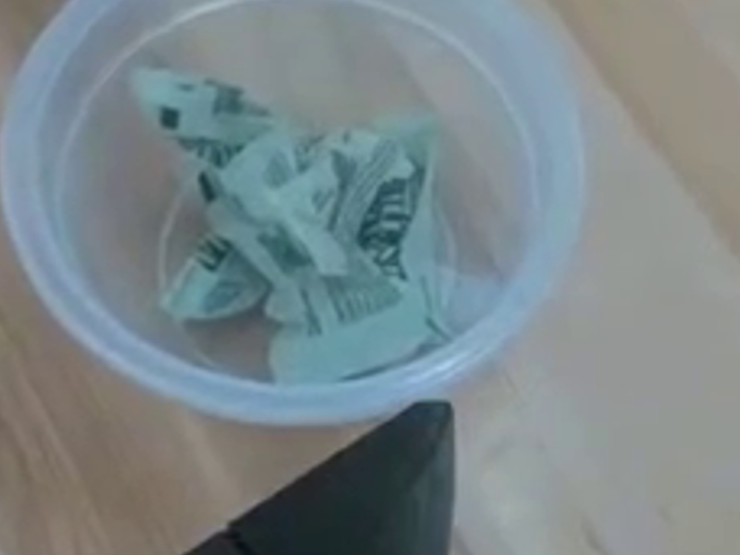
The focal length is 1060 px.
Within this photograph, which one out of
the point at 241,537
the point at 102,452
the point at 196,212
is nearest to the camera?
the point at 241,537

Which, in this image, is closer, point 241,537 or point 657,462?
point 241,537

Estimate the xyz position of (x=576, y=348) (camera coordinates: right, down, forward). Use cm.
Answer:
(4.9, 1.7, 24.5)

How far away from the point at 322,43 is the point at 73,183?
0.088m

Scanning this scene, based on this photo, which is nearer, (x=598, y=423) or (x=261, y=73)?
(x=598, y=423)

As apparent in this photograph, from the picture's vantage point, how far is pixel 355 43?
0.275 m

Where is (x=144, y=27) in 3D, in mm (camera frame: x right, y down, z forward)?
(-43, -50, 218)

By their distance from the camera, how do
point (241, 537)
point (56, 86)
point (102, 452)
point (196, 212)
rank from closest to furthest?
1. point (241, 537)
2. point (56, 86)
3. point (102, 452)
4. point (196, 212)

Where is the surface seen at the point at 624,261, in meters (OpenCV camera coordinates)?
(0.063, -0.004, 0.254)

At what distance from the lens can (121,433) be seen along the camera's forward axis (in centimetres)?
23.4

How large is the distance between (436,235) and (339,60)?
2.21 inches

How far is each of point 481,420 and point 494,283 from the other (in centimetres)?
3.3

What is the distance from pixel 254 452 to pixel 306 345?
0.027 meters

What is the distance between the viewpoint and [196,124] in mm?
223

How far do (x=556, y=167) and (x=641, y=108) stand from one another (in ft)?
0.265

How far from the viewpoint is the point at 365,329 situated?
0.735 ft

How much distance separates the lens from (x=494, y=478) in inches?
9.13

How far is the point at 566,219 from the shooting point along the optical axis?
0.199 metres

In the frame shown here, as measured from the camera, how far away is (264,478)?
23.1cm

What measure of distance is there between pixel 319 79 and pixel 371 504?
0.661 ft

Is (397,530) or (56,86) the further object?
(56,86)

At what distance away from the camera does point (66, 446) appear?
232 mm

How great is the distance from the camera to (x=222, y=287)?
22.6 cm
